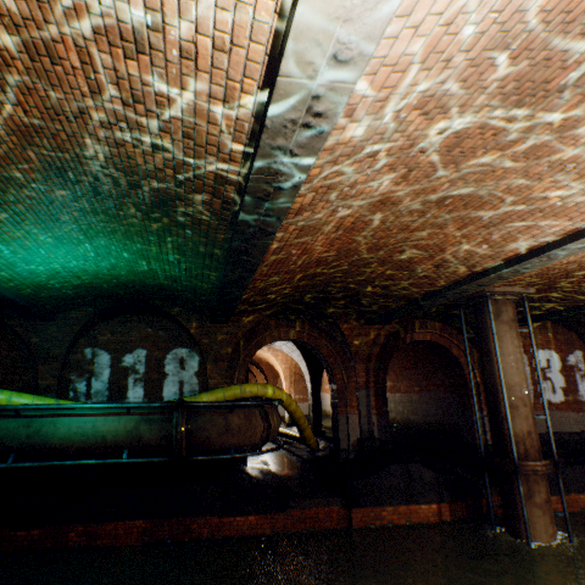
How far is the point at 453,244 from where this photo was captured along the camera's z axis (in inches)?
281

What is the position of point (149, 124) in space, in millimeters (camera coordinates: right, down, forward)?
(-1361, -1583, 3555)

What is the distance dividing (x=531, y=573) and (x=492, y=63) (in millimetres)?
10578

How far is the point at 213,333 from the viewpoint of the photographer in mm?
12063

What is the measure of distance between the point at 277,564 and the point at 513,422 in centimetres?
678

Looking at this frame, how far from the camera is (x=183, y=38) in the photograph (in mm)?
2639

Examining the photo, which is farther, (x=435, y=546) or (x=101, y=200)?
(x=435, y=546)

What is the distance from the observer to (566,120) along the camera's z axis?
4149mm

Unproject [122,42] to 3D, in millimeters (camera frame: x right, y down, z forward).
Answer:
(-1242, -1821, 2716)

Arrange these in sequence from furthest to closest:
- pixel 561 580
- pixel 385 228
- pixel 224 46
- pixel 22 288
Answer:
1. pixel 561 580
2. pixel 22 288
3. pixel 385 228
4. pixel 224 46

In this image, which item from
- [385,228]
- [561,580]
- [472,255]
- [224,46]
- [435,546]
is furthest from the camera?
[435,546]

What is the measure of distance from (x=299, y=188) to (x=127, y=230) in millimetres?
3310

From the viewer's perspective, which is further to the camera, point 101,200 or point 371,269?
point 371,269

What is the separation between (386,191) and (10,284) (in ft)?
24.9

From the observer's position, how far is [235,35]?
101 inches

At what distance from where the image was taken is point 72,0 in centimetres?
244

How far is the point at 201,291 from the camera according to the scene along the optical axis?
29.4 feet

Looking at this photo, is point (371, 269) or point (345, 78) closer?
point (345, 78)

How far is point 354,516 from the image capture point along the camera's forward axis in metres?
10.4

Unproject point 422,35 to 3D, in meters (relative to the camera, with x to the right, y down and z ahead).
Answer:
(0.87, -1.75, 2.75)

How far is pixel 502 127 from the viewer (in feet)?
13.7

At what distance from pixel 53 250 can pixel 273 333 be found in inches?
314

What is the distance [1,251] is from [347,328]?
980cm
